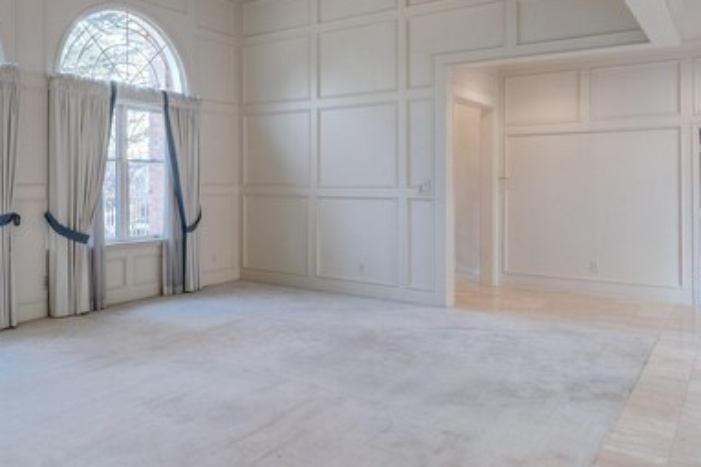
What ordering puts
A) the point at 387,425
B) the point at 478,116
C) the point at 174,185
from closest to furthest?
the point at 387,425 < the point at 174,185 < the point at 478,116

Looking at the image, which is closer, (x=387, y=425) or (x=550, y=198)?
(x=387, y=425)

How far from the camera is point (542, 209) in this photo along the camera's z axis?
758 cm

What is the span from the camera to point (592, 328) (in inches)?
223

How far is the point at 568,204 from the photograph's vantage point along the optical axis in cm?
741

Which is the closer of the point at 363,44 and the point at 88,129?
the point at 88,129

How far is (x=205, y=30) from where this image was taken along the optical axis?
23.3ft

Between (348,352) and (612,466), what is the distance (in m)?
2.08

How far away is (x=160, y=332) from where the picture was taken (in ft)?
16.8

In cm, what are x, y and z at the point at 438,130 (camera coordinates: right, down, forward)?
(89, -107, 633)

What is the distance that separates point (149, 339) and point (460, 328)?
2.71 m

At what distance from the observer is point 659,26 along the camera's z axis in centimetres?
505

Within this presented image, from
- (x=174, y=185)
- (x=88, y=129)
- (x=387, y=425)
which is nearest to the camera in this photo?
(x=387, y=425)

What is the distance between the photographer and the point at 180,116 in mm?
6681

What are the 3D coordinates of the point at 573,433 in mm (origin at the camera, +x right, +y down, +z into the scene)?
(1145, 1029, 3388)

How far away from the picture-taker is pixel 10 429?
310cm

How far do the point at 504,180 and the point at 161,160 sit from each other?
4.20 metres

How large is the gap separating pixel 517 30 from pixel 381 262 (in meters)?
2.77

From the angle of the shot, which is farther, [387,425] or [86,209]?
[86,209]

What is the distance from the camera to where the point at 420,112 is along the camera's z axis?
6452mm

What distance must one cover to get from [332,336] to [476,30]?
3.36 metres

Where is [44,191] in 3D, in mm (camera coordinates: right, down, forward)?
(-2912, -398, 5426)

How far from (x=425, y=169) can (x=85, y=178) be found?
3485 mm
